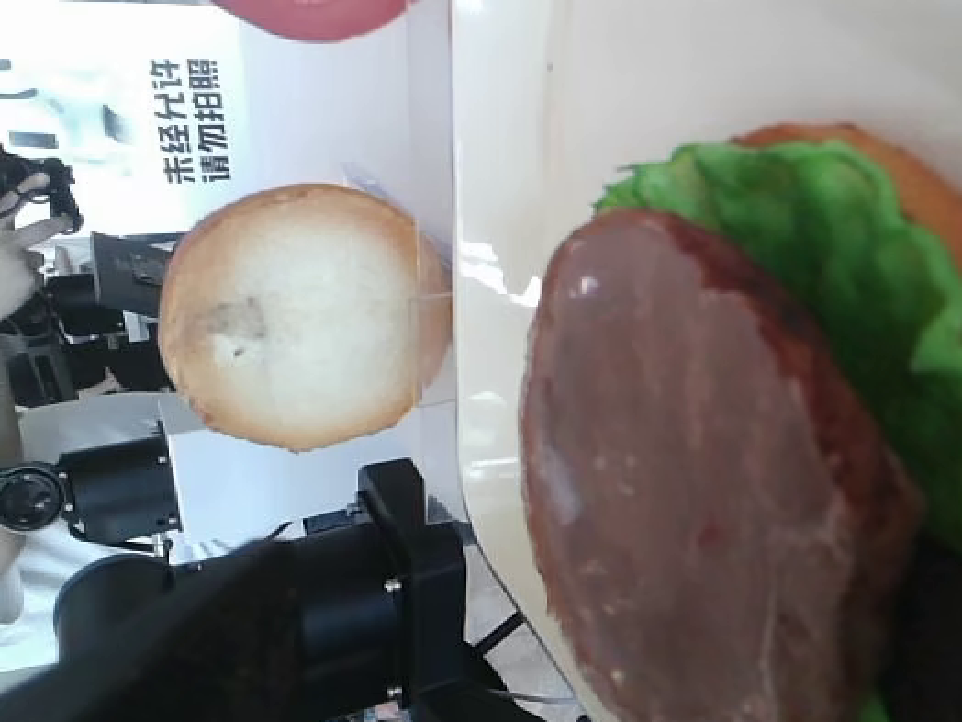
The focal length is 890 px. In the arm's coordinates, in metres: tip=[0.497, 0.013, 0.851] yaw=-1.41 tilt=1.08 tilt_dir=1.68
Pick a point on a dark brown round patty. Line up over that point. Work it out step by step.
Dark brown round patty: pixel (724, 513)
Going straight down, the gripper lands at: (672, 573)
Offset right in the image: about 0.009 m
Offset up in the image: about 0.014 m
Image right, in the arm's axes = (cos(yaw), sin(yaw)) = (cos(-1.41), sin(-1.41)) = (0.160, -0.987)
Image up, in the arm's axes = (-sin(yaw), cos(yaw)) = (0.987, 0.160)
Move = offset right * image right + offset up * image up = 0.009 * (0.160, -0.987) + 0.014 * (0.987, 0.160) = (0.015, -0.007) m
Goal = tip + move = (0.497, 0.013) + (0.015, -0.007) = (0.512, 0.006) m
Length of the move = sqrt(0.015^2 + (-0.007)^2) = 0.017 m
Lined up to begin with (within 0.02 m)? 0.017 < 0.02, so yes
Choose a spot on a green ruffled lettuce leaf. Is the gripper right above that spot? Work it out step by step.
Green ruffled lettuce leaf: pixel (810, 210)
Going straight down, the gripper lands at: (672, 573)
Offset right in the image: about -0.008 m (measured parallel to the ground, though from here the point appears right of the landing spot)
Offset up in the image: about 0.049 m
Image right, in the arm's axes = (cos(yaw), sin(yaw)) = (cos(-1.41), sin(-1.41)) = (0.160, -0.987)
Image up, in the arm's axes = (-sin(yaw), cos(yaw)) = (0.987, 0.160)
Move = offset right * image right + offset up * image up = -0.008 * (0.160, -0.987) + 0.049 * (0.987, 0.160) = (0.047, 0.016) m
Goal = tip + move = (0.497, 0.013) + (0.047, 0.016) = (0.544, 0.029) m
Length of the move = sqrt(0.047^2 + 0.016^2) = 0.050 m
Lined up (within 0.02 m)? 0.050 >= 0.02, so no
